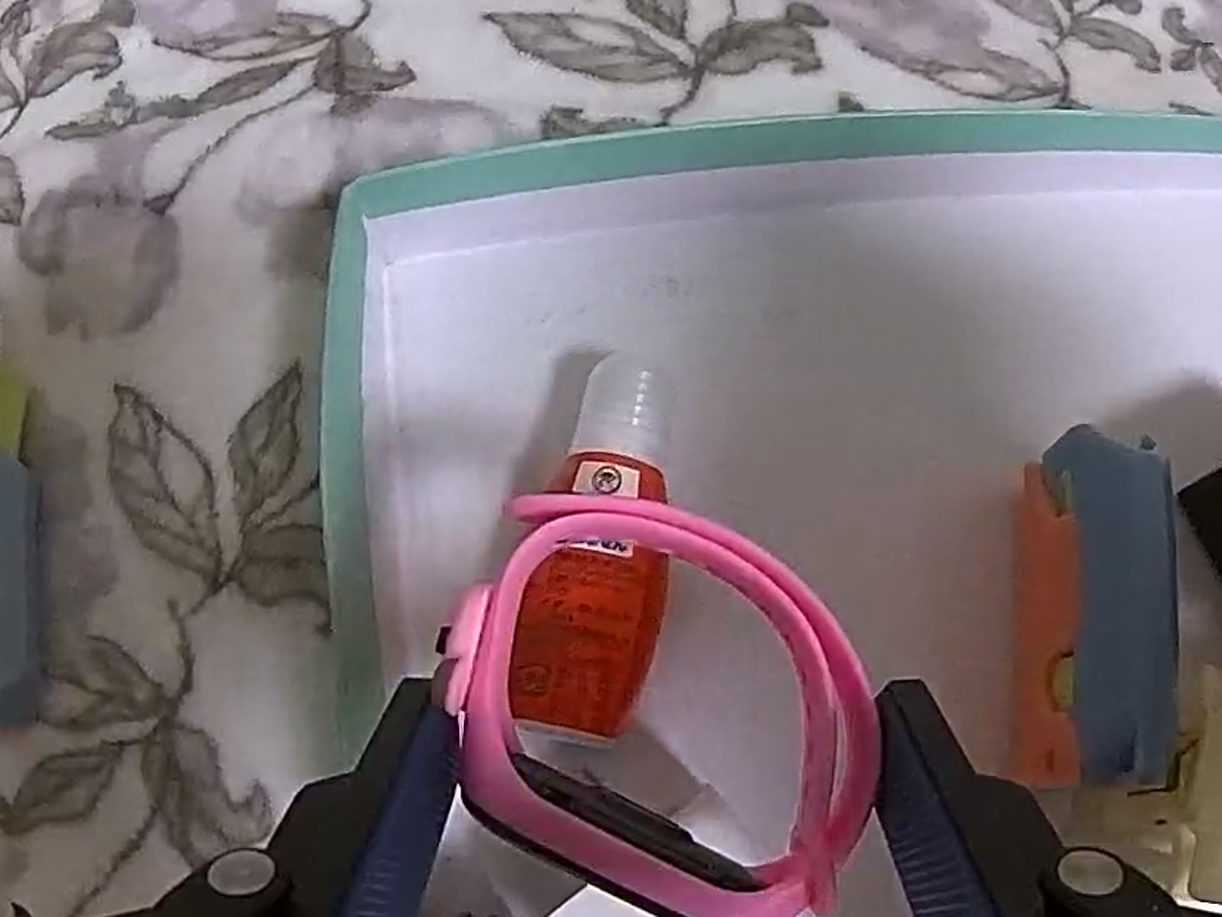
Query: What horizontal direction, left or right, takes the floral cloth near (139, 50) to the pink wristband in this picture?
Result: right
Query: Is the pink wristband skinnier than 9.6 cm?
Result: yes
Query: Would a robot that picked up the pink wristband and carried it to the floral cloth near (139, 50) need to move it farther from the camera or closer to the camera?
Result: farther
